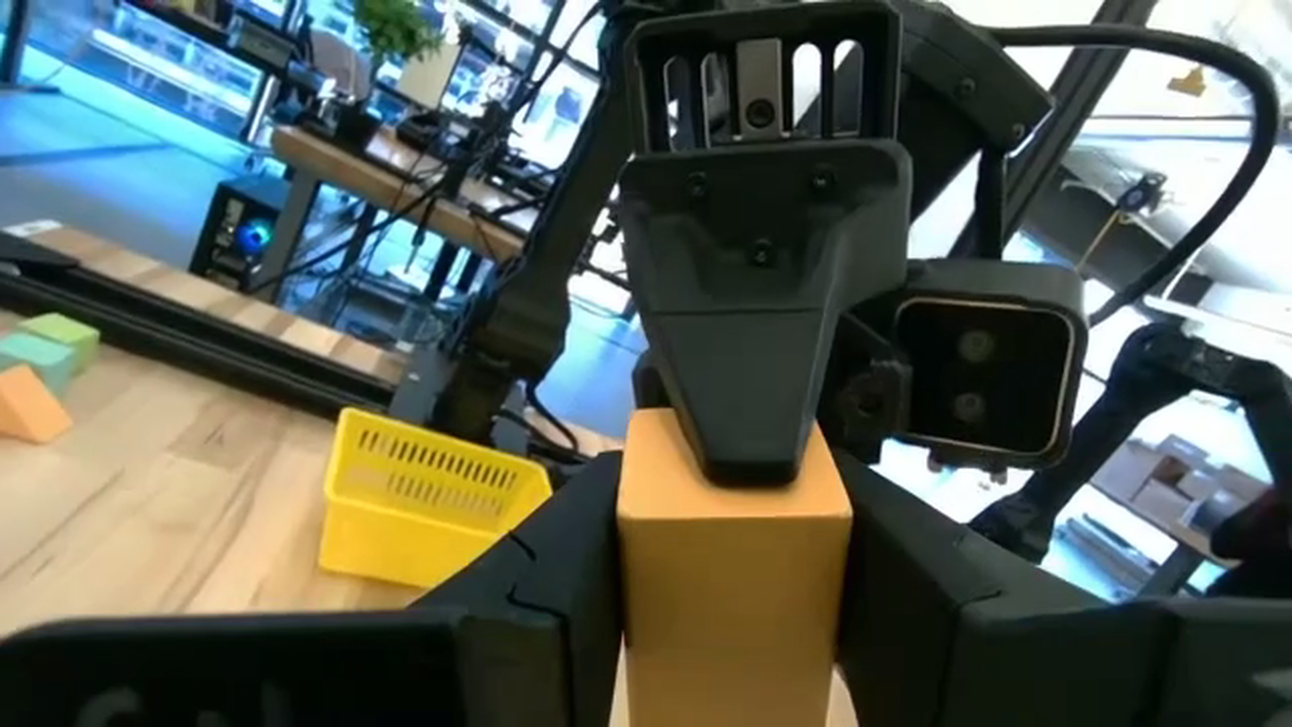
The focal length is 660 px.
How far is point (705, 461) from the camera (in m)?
0.087
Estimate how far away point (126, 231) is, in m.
2.435
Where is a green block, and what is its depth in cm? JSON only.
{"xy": [51, 326], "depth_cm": 41.3}
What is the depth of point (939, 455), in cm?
18.5
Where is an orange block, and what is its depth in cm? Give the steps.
Pixel: (33, 414)
Endpoints: (36, 376), (36, 443)
Apparent size = 443 - 376 = 67 px
Real size: about 3.9 cm
Depth = focal length * real size / apparent size = 660 * 3.9 / 67 = 38.4 cm
